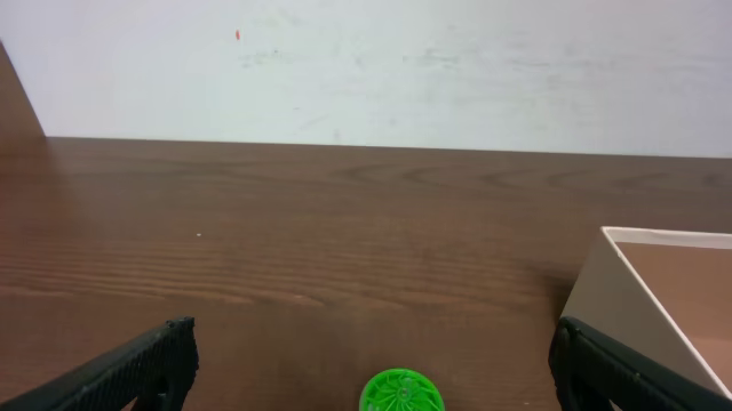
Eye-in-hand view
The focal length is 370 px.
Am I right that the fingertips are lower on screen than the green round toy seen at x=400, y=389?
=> No.
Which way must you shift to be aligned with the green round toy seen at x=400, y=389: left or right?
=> Right.
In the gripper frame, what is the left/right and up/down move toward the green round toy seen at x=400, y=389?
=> Right: 2.1 cm, down: 13.2 cm.
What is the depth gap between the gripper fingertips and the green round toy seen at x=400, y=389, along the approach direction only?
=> About 8.5 cm.
